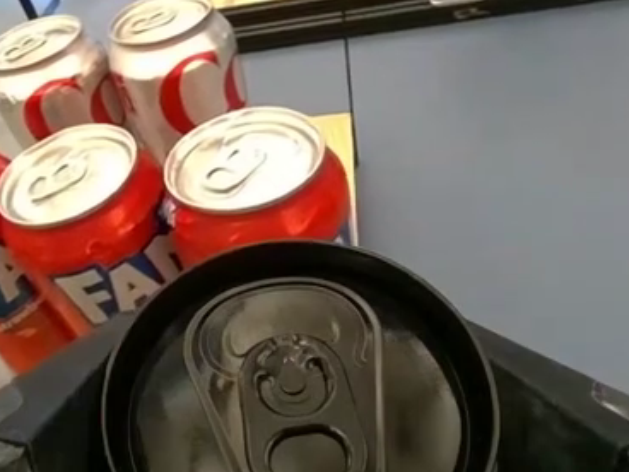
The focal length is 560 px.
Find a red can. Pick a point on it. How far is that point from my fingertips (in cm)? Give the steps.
Where the fingertips would meet: at (287, 344), depth ~ 11.0 cm
Red can: at (255, 171), depth ~ 17.7 cm
Ahead = object depth - fingertip depth = 17.7 - 11.0 = 6.7 cm
Right of the fingertips ~ -0.4 cm
Down from the fingertips ~ -4.3 cm
Total distance = sqrt(ahead**2 + right**2 + down**2) = sqrt(6.7**2 + (-0.4)**2 + (-4.3)**2) = 8.0 cm
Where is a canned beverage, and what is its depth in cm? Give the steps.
Pixel: (175, 62)
Opposite edges: (119, 91), (236, 52)
Span in pixels = sqrt((236 - 119)**2 + (91 - 52)**2) = 123 px
Physical span ~ 6.2 cm
Distance from the camera = focal length * physical span / span in pixels = 560 * 6.2 / 123 = 28.2 cm
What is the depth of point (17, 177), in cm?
20.6
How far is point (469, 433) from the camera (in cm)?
7.8
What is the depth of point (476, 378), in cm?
8.0
